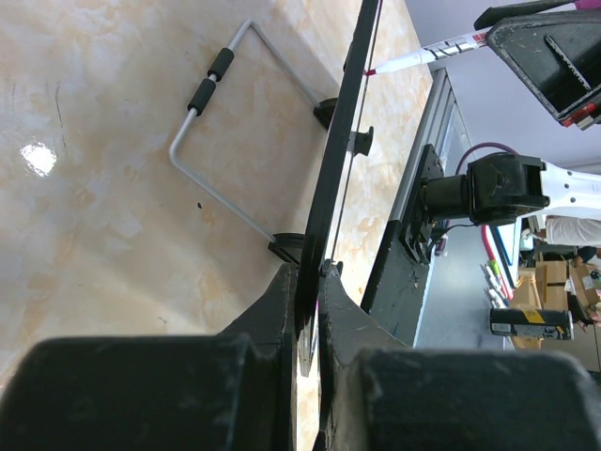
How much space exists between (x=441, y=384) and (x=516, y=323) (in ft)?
2.764

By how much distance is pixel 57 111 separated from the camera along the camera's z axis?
18.3cm

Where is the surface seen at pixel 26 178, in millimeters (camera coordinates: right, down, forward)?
(-132, -22, 171)

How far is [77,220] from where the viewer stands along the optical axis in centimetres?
18.7

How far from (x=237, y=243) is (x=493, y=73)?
654 mm

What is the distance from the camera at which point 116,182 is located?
0.670ft

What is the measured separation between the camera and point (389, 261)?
0.457 metres

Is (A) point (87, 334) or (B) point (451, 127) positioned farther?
(B) point (451, 127)

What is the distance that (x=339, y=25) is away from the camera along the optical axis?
1.342 feet

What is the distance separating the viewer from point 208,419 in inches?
1.25

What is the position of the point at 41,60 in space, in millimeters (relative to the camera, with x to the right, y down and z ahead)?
(-130, -82, 179)

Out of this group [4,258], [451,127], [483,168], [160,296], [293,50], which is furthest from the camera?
[451,127]

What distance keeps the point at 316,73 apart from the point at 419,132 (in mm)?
280

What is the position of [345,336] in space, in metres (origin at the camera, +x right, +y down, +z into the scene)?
(0.008, 0.024, 0.078)

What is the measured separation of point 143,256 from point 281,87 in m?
0.192

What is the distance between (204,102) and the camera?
0.249 m

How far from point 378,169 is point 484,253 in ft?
1.633

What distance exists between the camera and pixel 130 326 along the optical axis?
20.5cm

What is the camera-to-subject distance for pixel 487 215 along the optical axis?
1.536ft

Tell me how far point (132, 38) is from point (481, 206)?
0.412 meters

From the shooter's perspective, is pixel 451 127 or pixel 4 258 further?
pixel 451 127

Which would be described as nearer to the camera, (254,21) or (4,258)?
(4,258)

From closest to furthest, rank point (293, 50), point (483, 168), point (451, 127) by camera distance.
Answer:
point (293, 50), point (483, 168), point (451, 127)
